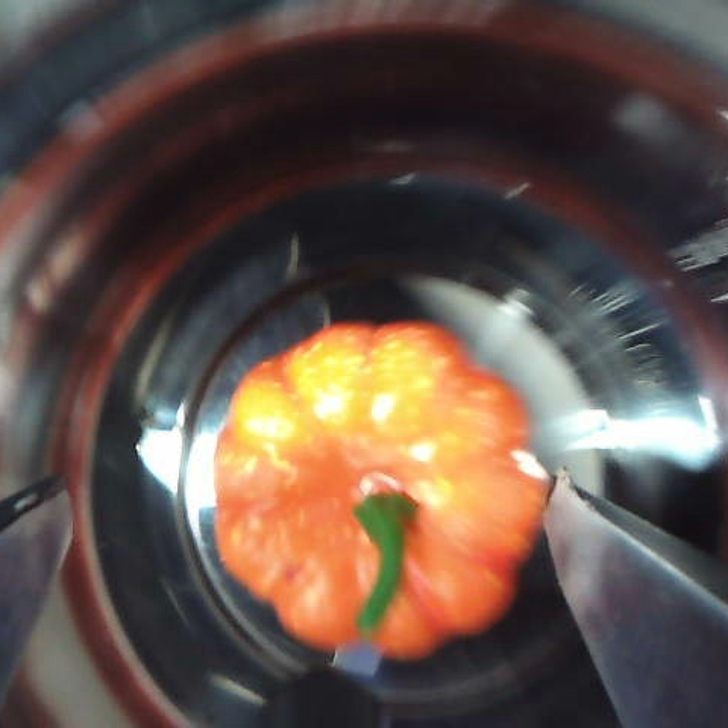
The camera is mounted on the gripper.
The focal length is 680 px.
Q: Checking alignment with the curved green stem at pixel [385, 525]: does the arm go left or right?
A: Right
